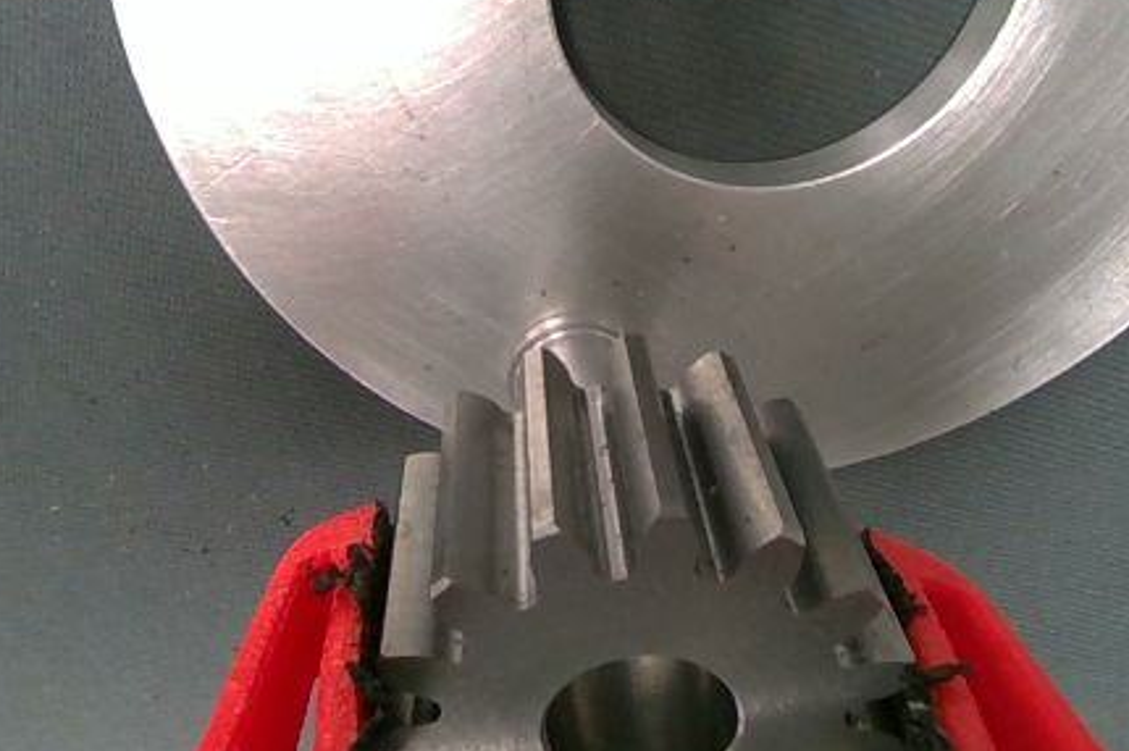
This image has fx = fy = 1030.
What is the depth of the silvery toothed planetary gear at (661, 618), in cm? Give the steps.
Actual size ≈ 4.0 cm
Edges: (391, 584), (910, 650)
Size in pixels = √((910 − 391)² + (650 − 584)²) = 523 px
Distance from the camera = focal length × actual size / size in pixels = 1030 × 4.0 / 523 = 7.9 cm
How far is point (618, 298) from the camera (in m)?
0.119
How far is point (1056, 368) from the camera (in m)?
0.129
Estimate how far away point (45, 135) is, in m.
0.111
